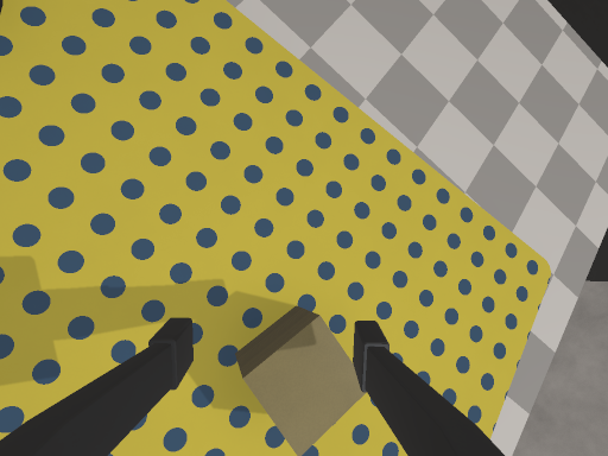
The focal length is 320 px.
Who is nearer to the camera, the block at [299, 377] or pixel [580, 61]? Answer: The block at [299, 377].
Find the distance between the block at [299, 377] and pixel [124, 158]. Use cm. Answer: 15.8 cm.
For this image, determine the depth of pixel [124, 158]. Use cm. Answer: 18.9 cm.
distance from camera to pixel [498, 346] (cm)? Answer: 24.8 cm.
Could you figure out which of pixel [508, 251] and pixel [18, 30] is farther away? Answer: Pixel [508, 251].
